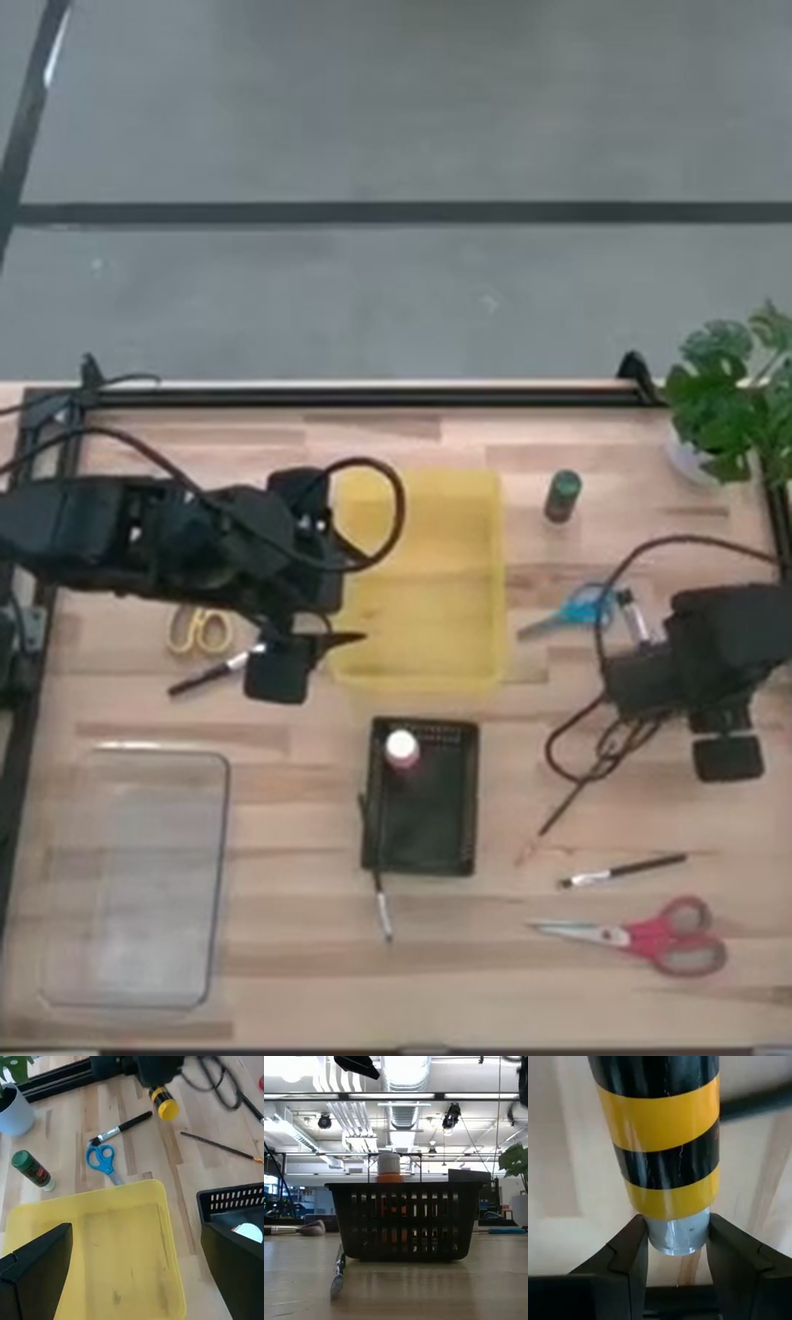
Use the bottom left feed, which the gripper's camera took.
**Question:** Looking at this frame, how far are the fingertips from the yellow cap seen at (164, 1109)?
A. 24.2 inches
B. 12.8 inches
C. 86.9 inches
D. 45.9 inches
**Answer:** B. 12.8 inches

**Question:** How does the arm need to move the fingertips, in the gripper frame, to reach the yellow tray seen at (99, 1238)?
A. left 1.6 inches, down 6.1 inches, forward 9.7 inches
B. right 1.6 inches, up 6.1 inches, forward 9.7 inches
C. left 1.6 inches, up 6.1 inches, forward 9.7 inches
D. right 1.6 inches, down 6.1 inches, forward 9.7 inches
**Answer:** A. left 1.6 inches, down 6.1 inches, forward 9.7 inches

